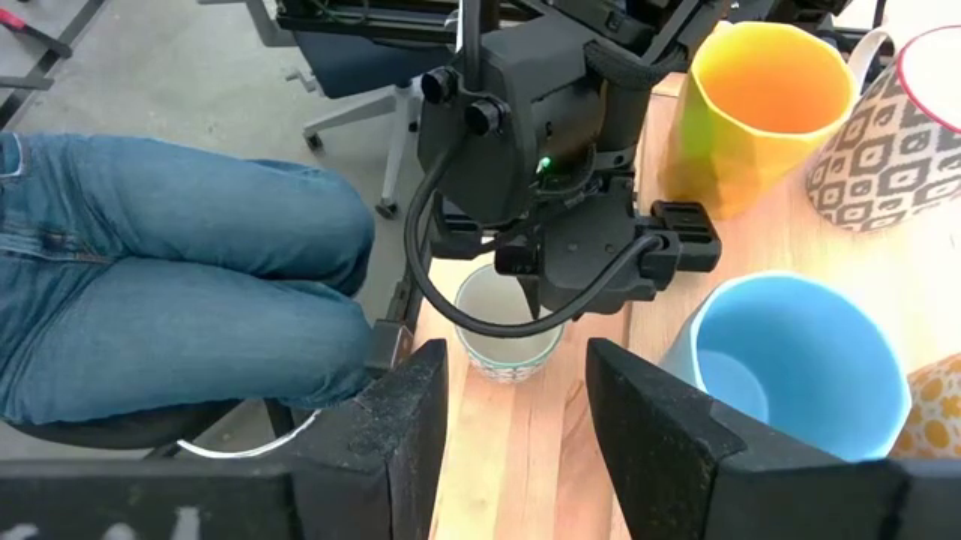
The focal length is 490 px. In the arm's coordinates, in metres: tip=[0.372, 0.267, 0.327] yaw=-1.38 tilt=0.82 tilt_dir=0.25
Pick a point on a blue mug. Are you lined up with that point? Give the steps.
Blue mug: pixel (778, 347)
Going straight down, the gripper lands at: (511, 473)
Error right in the picture ≈ 0.142 m
Error up in the picture ≈ 0.049 m
Picture right, in the arm's axes = (cos(yaw), sin(yaw)) = (cos(-1.38), sin(-1.38)) = (0.190, -0.982)
Picture up, in the arm's axes = (-sin(yaw), cos(yaw)) = (0.982, 0.190)
Move = error right · picture right + error up · picture up = 0.142 · (0.190, -0.982) + 0.049 · (0.982, 0.190) = (0.075, -0.130) m
New position = tip + move = (0.372, 0.267) + (0.075, -0.130) = (0.447, 0.137) m
Distance to move = √(0.075² + (-0.130)²) = 0.150 m
Lined up (within 0.02 m)? 0.150 ≥ 0.02, so no
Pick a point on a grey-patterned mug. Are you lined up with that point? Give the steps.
Grey-patterned mug: pixel (882, 174)
Going straight down, the gripper lands at: (511, 473)
Error right in the picture ≈ 0.213 m
Error up in the picture ≈ 0.142 m
Picture right, in the arm's axes = (cos(yaw), sin(yaw)) = (cos(-1.38), sin(-1.38)) = (0.190, -0.982)
Picture up, in the arm's axes = (-sin(yaw), cos(yaw)) = (0.982, 0.190)
Move = error right · picture right + error up · picture up = 0.213 · (0.190, -0.982) + 0.142 · (0.982, 0.190) = (0.180, -0.182) m
New position = tip + move = (0.372, 0.267) + (0.180, -0.182) = (0.552, 0.085) m
Distance to move = √(0.180² + (-0.182)²) = 0.256 m
Lined up (within 0.02 m)? 0.256 ≥ 0.02, so no
